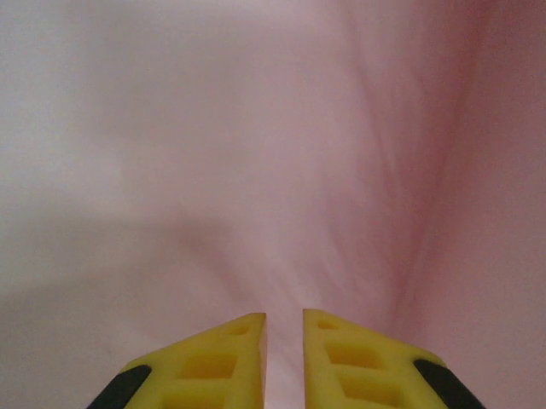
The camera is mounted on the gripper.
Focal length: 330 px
From the camera, the surface at (255, 47) is more distant than the surface at (25, 164) by 0.04 m.
In camera coordinates, the surface at (50, 363) has a depth of 0.09 m.
Judging by eye, the surface at (189, 89) is 0.10 m from the camera.
In this image, the depth of the surface at (31, 260) is roughly 0.08 m.
Taking depth into account, the surface at (31, 260) and the surface at (189, 89) are 0.06 m apart.
The depth of the surface at (480, 20) is 0.24 m.
The z-distance from the camera to the surface at (251, 20) is 0.11 m.
The distance separating the surface at (251, 20) and the surface at (480, 20) is roughly 0.22 m.
